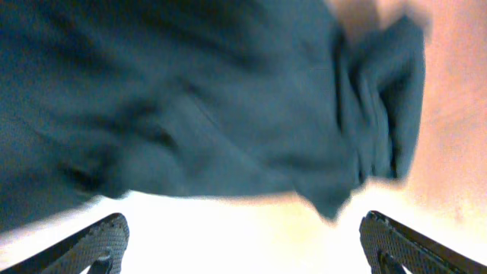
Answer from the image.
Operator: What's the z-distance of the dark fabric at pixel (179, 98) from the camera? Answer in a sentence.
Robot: From the look of it, the dark fabric is 199 mm from the camera.
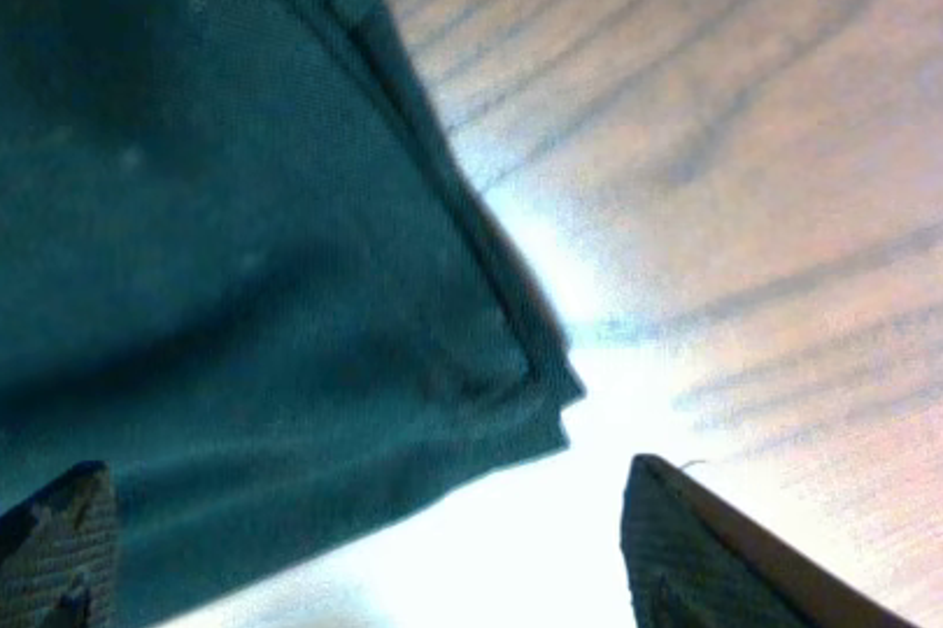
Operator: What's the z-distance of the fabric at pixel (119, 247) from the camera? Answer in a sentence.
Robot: From the look of it, the fabric at pixel (119, 247) is 153 mm from the camera.
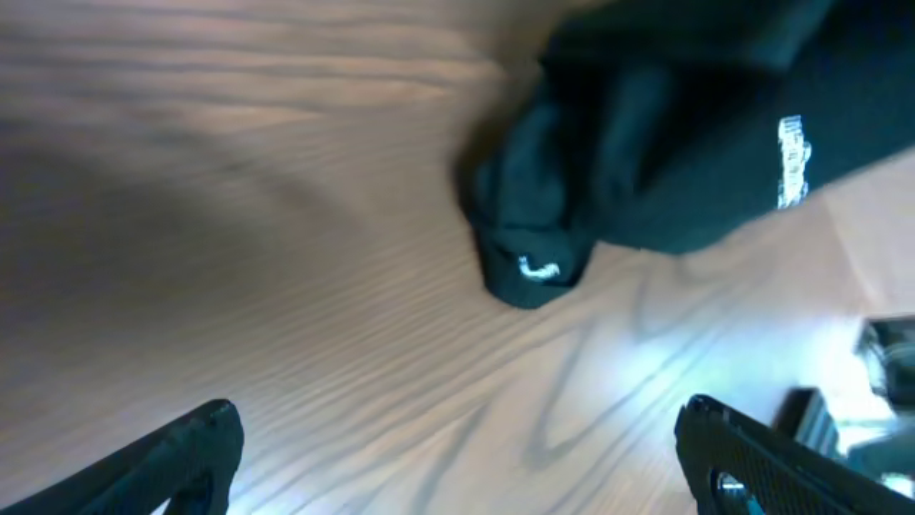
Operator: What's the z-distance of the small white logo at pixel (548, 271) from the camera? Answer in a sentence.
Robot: From the look of it, the small white logo at pixel (548, 271) is 280 mm from the camera.
